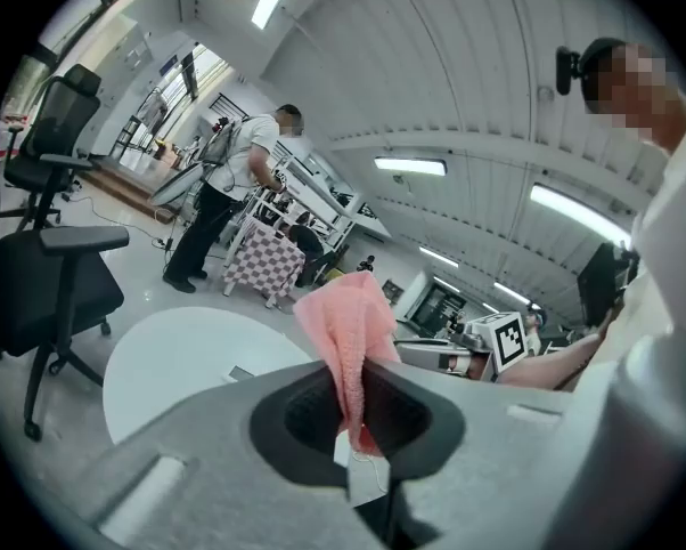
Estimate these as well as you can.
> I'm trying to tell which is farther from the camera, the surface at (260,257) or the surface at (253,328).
surface at (260,257)
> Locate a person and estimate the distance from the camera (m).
(233,192), 1.13 m
